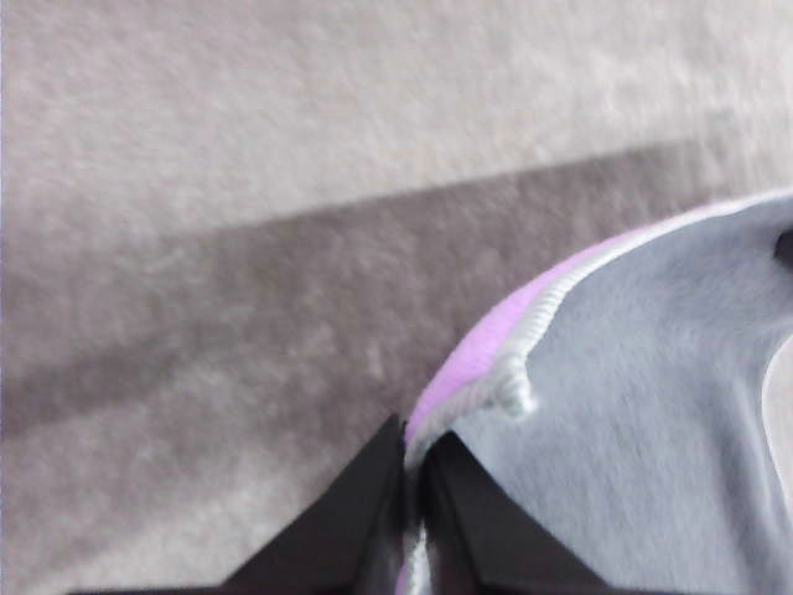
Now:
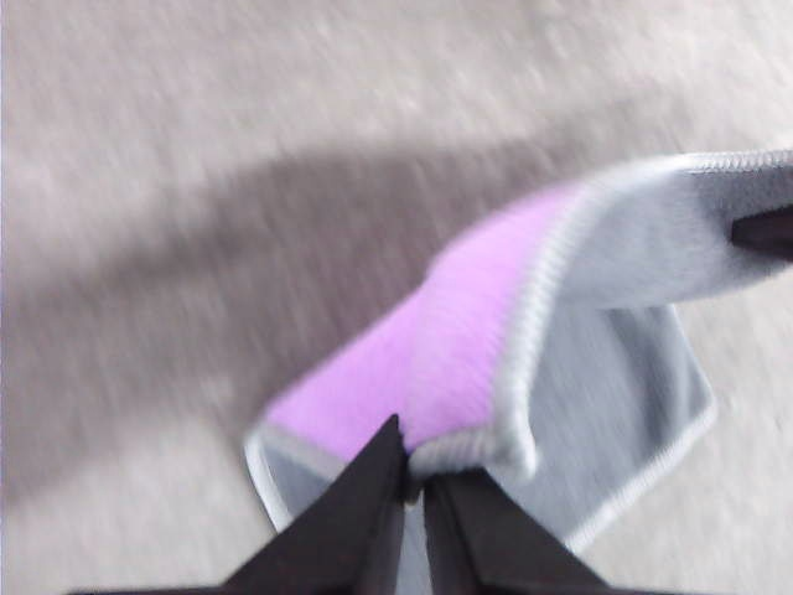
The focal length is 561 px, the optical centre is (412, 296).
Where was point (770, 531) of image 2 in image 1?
out of view
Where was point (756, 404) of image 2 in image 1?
out of view
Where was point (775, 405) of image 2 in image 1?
out of view
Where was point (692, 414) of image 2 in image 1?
out of view
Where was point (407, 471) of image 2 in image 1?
on the gripper
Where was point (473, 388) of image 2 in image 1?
moved
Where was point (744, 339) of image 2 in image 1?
out of view
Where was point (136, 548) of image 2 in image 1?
out of view
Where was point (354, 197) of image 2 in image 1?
hidden
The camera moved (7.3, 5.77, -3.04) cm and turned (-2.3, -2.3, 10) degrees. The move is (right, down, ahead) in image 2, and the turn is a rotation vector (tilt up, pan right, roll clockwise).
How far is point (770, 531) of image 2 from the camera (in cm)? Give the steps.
Match in image 1: out of view, so can't triangulate
Depth by eye ≈ 32.2 cm
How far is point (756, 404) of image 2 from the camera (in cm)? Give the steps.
Match in image 1: out of view, so can't triangulate
Depth by eye ≈ 33.4 cm
